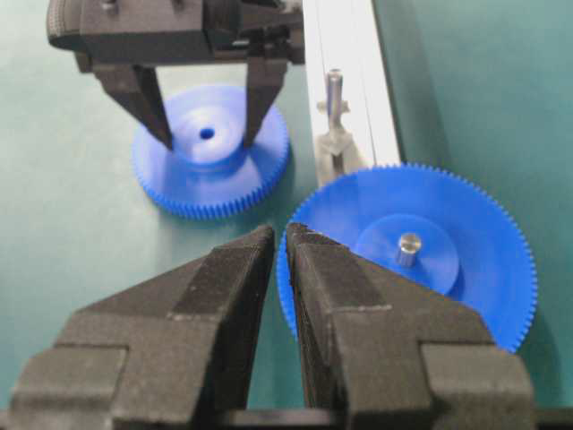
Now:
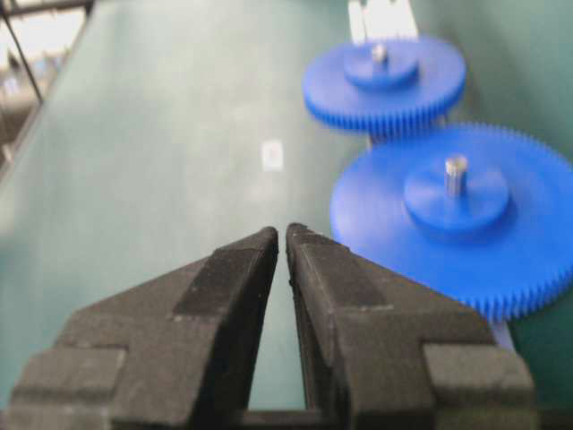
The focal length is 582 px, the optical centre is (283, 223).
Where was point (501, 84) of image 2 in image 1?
[456, 80]
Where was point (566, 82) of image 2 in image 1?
[521, 84]
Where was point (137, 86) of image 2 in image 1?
hidden
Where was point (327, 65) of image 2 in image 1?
hidden
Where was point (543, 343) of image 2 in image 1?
hidden
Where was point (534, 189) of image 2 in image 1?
[483, 254]
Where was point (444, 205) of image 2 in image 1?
hidden
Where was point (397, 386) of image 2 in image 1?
on the gripper
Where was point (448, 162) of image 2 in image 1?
[403, 237]
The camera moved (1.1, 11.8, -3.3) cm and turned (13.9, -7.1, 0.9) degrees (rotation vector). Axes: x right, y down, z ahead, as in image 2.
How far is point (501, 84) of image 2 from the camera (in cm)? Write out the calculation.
In image 1: (456, 80)
Lens distortion: small
With the camera's turn undone = (456, 80) rotated by (-13.9, 7.1, -0.9) degrees = (530, 218)
Shift in y = 218 - 84 = 134 px
Pixels from centre = 218 - 223 = -5 px
Depth = (focal length · move down - pixels from centre · move ahead) / shift = (582 · 11.8 - (-5) · (-3.3)) / 134 = (6867.6 - 16.5) / 134 = 6851.1 / 134 = 51.1 cm
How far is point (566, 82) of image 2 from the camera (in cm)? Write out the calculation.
In image 1: (521, 84)
Lens distortion: small
With the camera's turn undone = (521, 84) rotated by (-13.9, 7.1, -0.9) degrees = (601, 220)
Shift in y = 220 - 82 = 138 px
Pixels from centre = 220 - 223 = -3 px
Depth = (focal length · move down - pixels from centre · move ahead) / shift = (582 · 11.8 - (-3) · (-3.3)) / 138 = (6867.6 - 9.9) / 138 = 6857.7 / 138 = 49.7 cm
